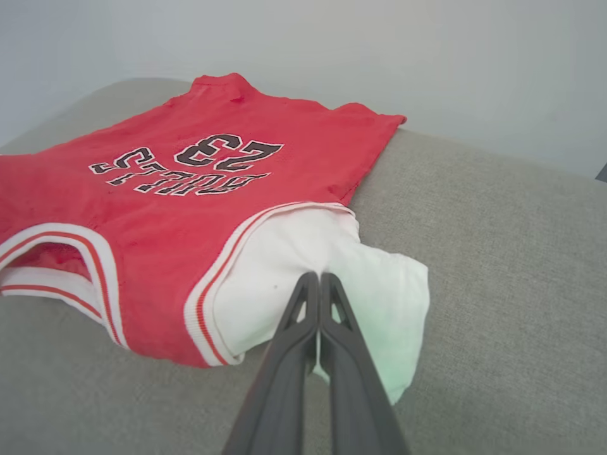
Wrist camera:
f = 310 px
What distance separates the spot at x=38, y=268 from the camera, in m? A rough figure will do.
0.23

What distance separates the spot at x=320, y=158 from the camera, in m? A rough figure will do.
0.33

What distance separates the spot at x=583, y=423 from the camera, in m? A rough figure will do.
0.17

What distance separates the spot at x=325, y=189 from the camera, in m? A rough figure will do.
0.28

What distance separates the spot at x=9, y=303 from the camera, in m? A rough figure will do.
0.28

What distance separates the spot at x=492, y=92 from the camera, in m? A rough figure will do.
0.49

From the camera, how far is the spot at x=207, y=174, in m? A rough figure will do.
0.31

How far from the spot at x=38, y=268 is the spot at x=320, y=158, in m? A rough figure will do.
0.26

